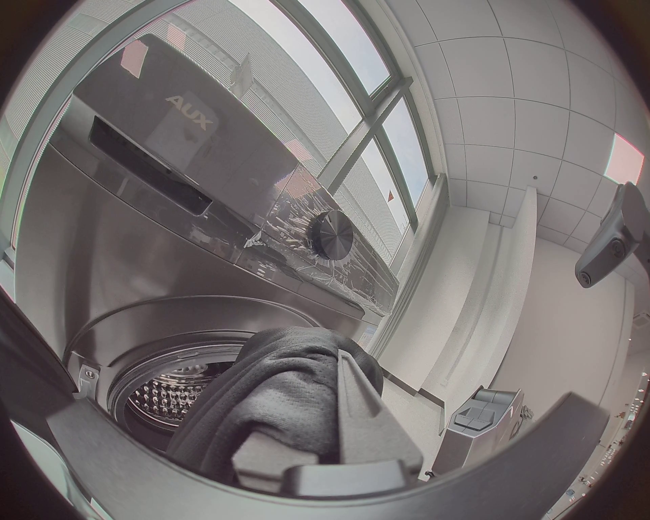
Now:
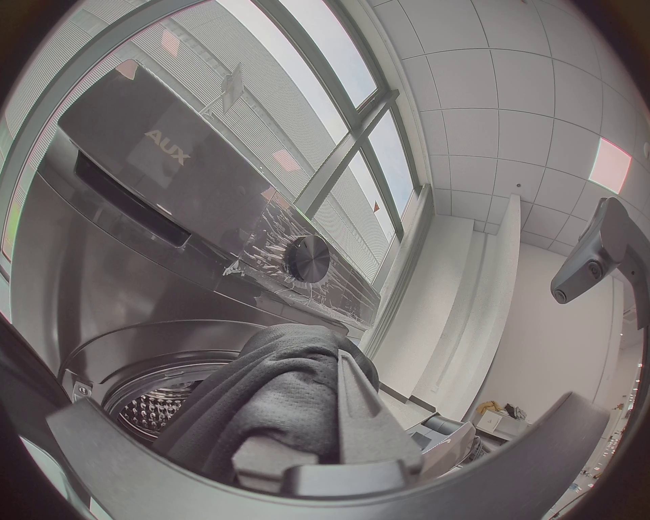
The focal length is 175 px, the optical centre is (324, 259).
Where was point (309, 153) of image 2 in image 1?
[321, 143]
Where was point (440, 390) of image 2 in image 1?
[450, 384]
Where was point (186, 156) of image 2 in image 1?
[209, 121]
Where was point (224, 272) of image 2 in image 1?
[246, 244]
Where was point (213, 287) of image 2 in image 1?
[233, 261]
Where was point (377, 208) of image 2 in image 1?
[391, 198]
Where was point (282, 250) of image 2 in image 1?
[306, 224]
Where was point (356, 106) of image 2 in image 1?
[370, 93]
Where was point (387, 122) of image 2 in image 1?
[401, 110]
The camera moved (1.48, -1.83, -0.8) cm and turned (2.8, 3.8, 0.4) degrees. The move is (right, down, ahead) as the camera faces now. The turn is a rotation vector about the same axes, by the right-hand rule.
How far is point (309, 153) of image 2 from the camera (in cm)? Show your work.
Same point in image 1: (321, 143)
Lens distortion: too large to triangulate
Depth ≈ 108.0 cm
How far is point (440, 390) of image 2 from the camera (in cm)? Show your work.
Same point in image 1: (450, 384)
Lens distortion: too large to triangulate
Depth ≈ 164.3 cm
